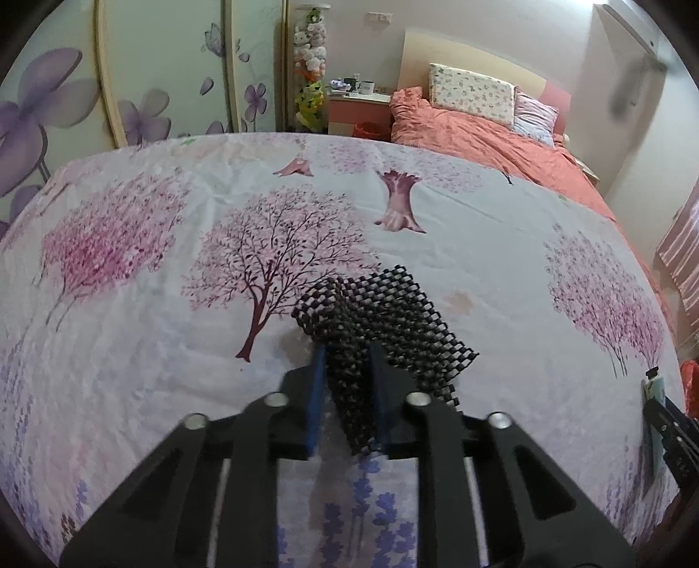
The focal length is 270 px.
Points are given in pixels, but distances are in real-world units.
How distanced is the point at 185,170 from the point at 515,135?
193.3cm

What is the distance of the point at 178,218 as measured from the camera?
0.184 meters

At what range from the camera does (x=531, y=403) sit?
0.381 feet

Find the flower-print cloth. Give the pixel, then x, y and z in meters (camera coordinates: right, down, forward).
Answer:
(175, 306), at (-0.103, 0.012, 0.136)

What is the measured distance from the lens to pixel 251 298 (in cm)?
14.5

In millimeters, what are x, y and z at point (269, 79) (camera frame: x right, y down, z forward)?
(-539, -1398, 1363)

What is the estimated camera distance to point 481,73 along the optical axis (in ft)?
4.185

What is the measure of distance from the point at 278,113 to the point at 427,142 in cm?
132.9

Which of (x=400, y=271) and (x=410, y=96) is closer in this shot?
(x=400, y=271)

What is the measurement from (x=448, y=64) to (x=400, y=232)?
1.969m

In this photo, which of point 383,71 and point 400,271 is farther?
point 383,71

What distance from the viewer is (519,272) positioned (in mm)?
179

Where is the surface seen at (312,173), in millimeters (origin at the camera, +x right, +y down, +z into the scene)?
(-34, -105, 233)

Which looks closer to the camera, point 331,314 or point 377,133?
point 331,314

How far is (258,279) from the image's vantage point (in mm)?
153

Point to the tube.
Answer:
[655,393]

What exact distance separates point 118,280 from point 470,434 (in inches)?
8.75

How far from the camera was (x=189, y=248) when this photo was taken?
0.164 meters

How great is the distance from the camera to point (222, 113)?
1037 millimetres
